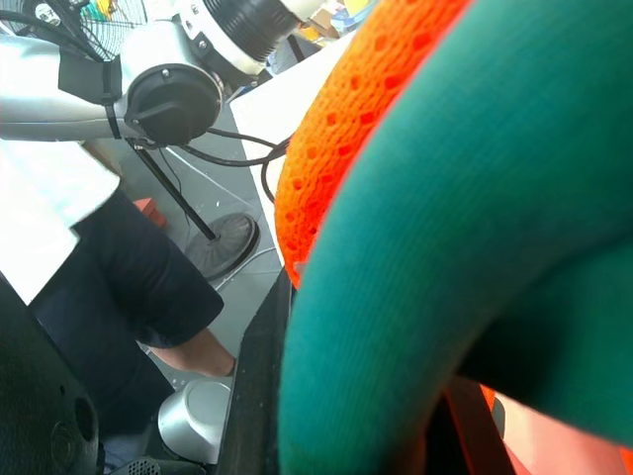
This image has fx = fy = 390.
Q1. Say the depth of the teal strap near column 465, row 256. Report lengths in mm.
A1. Approximately 56 millimetres.

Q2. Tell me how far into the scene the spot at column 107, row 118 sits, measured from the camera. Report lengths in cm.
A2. Approximately 28.3 centimetres.

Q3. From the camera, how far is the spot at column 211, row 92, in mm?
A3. Approximately 278 millimetres.

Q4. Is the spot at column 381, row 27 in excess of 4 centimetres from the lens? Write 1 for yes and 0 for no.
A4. 1

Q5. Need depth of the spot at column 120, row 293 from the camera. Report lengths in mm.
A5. Approximately 620 millimetres.

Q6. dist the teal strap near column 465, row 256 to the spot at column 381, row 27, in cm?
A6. Approximately 3.8 centimetres.

